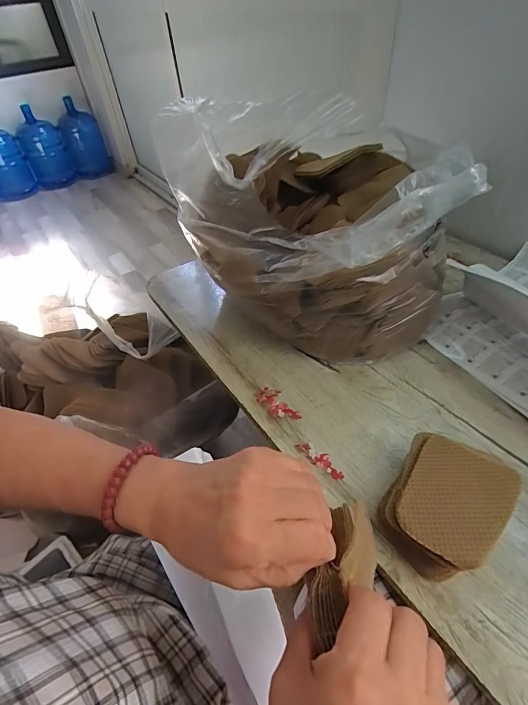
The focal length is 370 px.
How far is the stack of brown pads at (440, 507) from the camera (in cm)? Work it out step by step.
Edges: (483, 452), (419, 574)
Physical size ≈ 14.5 cm
Apparent size = √((483 - 419)² + (574 - 452)²) = 138 px
Distance from the camera = focal length · physical size / apparent size = 370 · 14.5 / 138 = 38.9 cm
